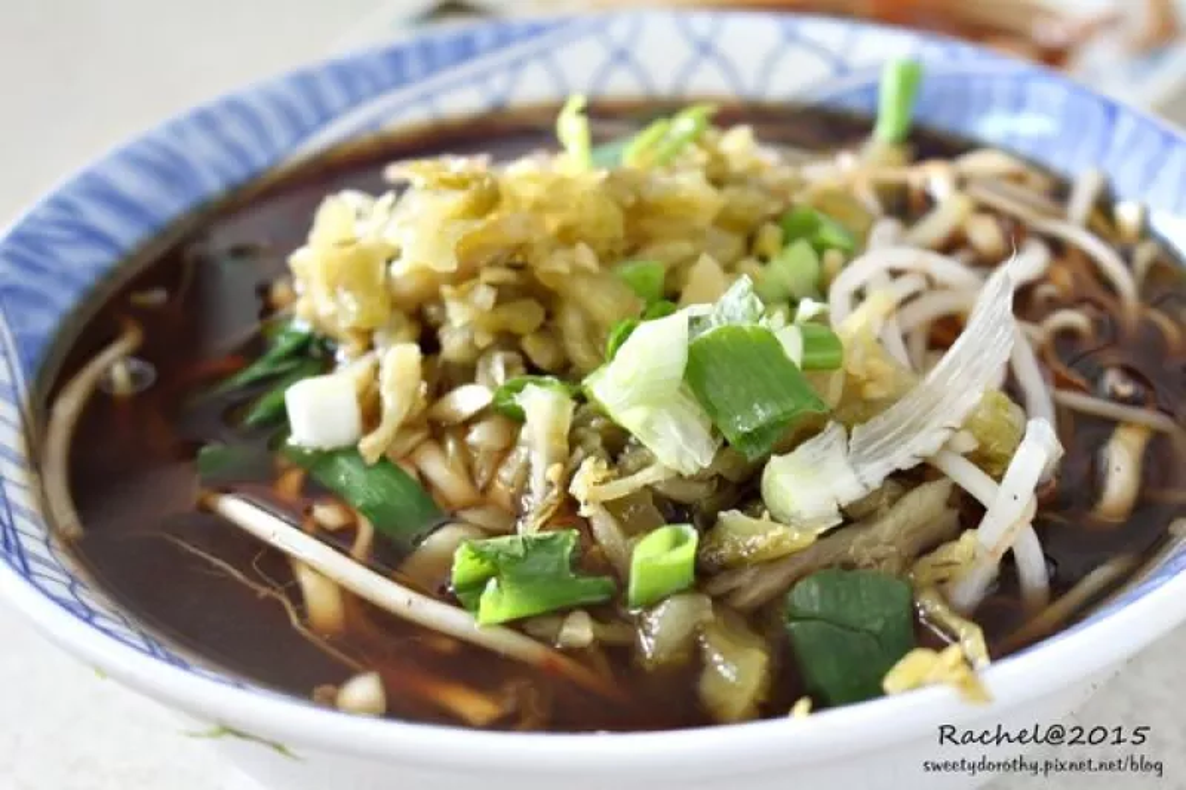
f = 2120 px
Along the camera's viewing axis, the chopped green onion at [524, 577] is 26.5 cm out.
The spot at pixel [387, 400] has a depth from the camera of 29.2 cm.
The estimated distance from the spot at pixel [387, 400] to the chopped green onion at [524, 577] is 4.0 cm.
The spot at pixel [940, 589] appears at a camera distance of 26.8 cm.
